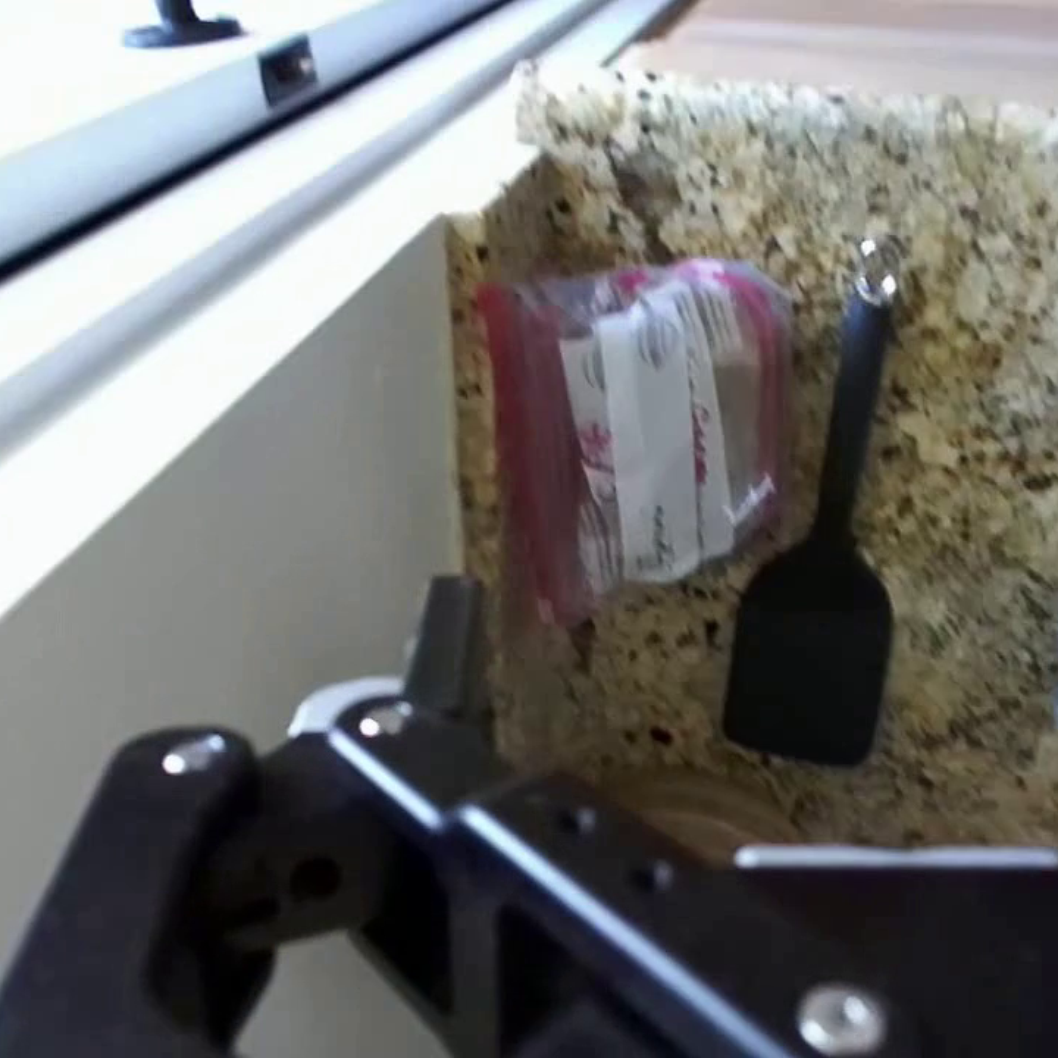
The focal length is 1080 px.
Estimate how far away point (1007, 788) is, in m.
0.719
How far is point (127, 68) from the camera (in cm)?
54.3
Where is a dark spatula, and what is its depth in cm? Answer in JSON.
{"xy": [810, 659], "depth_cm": 68.6}
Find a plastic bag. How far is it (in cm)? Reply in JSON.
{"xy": [639, 350], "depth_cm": 52.8}
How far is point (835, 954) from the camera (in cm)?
7.5
